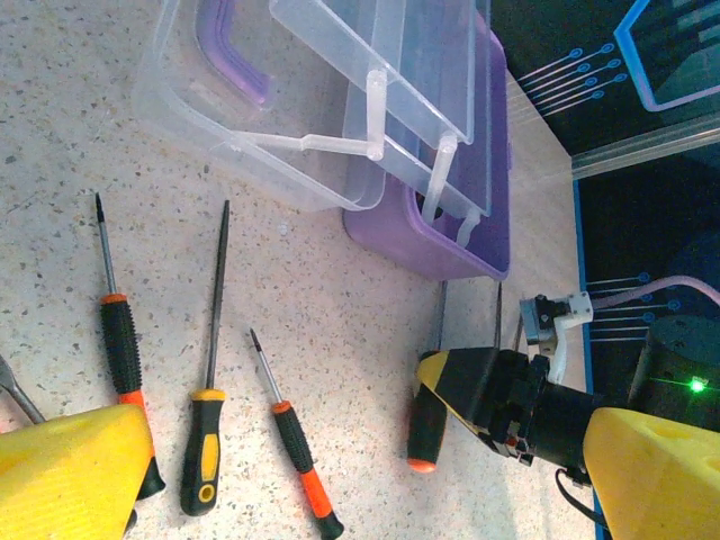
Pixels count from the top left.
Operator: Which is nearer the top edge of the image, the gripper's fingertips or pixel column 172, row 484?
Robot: The gripper's fingertips are closer to the top edge than pixel column 172, row 484.
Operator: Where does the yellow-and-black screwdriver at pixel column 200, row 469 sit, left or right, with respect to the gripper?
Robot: I'd say left.
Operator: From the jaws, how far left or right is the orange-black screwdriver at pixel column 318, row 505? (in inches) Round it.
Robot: Roughly 1 in to the left.
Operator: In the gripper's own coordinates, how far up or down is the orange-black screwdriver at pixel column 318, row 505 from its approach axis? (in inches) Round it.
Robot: It's 7 in down in the gripper's frame.
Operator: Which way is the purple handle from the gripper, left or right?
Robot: I'm going with left.
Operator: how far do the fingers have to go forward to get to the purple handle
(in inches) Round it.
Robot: That'd be 10 in.
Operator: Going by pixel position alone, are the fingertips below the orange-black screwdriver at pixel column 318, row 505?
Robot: No.
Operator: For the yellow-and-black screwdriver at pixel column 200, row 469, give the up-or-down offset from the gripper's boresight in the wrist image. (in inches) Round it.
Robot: Estimate: 5 in down.
